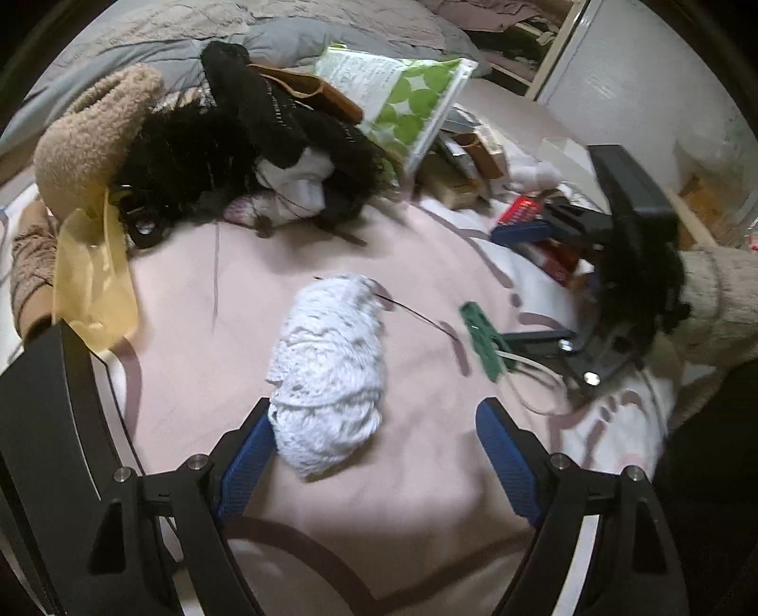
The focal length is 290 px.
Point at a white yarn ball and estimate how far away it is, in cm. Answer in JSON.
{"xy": [327, 379], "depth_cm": 10.7}
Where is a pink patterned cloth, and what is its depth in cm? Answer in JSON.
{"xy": [426, 511], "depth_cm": 10.9}
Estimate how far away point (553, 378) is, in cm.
16.2
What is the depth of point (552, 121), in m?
0.696
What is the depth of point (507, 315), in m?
0.183
